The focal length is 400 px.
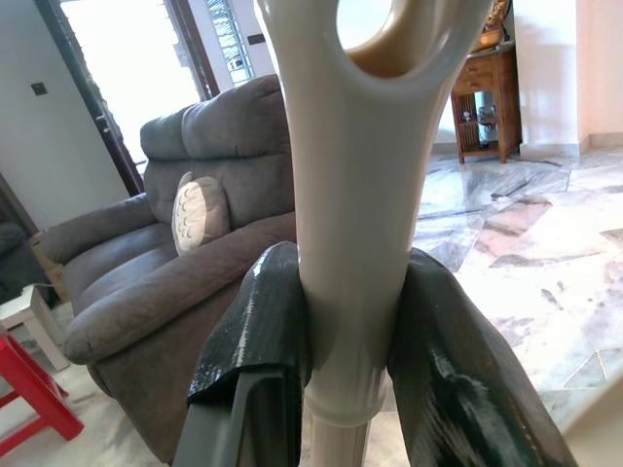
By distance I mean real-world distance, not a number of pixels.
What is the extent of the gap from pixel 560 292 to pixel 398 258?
4.627ft

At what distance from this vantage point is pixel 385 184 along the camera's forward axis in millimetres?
61

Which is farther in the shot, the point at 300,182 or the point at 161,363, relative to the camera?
the point at 161,363

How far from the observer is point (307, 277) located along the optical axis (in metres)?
0.074

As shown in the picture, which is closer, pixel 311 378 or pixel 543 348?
pixel 311 378

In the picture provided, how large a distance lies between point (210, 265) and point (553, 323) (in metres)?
0.978

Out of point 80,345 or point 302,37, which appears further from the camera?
point 80,345

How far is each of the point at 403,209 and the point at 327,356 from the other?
0.115 ft

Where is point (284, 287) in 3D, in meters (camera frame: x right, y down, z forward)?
(-0.005, 0.010, 0.074)

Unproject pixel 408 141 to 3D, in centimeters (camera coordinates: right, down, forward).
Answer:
(1.4, -1.4, 6.0)

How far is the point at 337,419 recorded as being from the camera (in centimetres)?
9.7

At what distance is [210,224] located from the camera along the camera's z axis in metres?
1.145

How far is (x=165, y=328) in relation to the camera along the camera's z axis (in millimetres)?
892

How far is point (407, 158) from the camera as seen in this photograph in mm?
62

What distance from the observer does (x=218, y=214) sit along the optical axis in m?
1.166

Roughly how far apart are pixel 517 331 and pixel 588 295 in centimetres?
26.5

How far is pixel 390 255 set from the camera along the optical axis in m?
0.070
